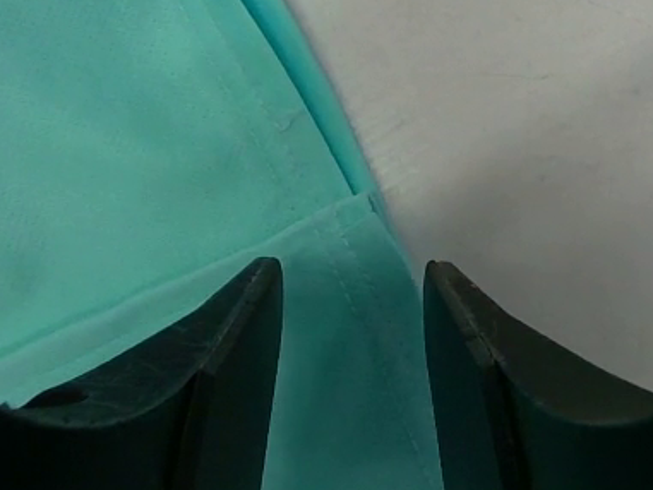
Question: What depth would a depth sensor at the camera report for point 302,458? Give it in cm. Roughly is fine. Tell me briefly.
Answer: I'd estimate 17 cm.

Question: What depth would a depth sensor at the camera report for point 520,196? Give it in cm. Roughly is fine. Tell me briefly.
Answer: I'd estimate 17 cm.

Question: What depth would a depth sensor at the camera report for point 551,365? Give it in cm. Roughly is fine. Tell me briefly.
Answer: I'd estimate 9 cm.

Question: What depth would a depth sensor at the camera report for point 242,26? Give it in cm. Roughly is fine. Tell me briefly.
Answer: I'd estimate 17 cm.

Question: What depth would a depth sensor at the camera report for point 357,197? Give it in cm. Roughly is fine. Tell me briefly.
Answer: I'd estimate 17 cm.

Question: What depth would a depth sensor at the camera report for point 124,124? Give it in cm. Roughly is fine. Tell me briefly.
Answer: I'd estimate 17 cm.

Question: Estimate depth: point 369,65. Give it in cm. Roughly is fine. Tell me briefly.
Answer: It's 17 cm away.

